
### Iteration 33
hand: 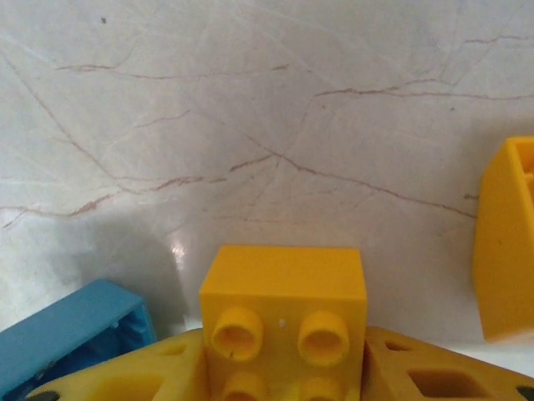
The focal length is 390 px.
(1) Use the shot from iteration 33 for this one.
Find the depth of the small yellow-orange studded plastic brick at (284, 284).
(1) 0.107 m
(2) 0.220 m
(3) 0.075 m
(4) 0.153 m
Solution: (3) 0.075 m
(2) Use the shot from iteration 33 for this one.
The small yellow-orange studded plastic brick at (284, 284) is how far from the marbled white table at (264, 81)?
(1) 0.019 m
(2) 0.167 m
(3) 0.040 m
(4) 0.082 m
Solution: (3) 0.040 m

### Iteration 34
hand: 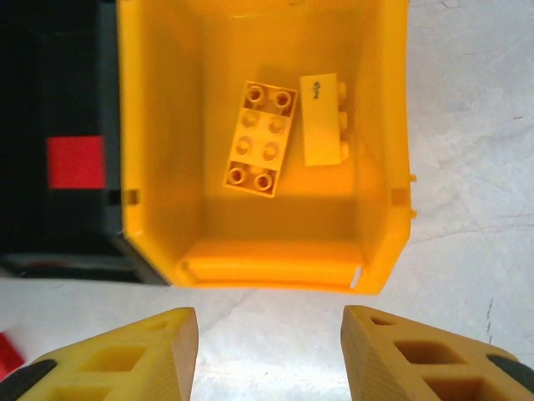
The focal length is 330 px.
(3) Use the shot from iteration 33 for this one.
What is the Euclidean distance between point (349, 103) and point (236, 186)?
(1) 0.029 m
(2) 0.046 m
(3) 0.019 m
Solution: (1) 0.029 m
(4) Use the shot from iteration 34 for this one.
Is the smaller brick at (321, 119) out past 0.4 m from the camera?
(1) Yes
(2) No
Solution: (2) No
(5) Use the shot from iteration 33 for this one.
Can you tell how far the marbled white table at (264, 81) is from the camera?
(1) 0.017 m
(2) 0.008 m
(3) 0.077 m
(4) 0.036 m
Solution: (3) 0.077 m
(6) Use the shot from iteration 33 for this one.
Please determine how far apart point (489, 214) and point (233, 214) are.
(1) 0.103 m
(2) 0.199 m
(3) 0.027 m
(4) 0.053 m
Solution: (4) 0.053 m
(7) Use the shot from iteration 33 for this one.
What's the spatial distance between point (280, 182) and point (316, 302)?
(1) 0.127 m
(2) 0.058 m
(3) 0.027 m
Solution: (3) 0.027 m
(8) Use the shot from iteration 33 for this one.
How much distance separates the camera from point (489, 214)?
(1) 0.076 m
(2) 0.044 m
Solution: (1) 0.076 m
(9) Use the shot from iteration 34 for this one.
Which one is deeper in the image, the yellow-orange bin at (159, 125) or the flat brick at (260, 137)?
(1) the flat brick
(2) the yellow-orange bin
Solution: (1) the flat brick
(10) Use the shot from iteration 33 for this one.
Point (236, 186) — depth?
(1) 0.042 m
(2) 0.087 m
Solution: (2) 0.087 m
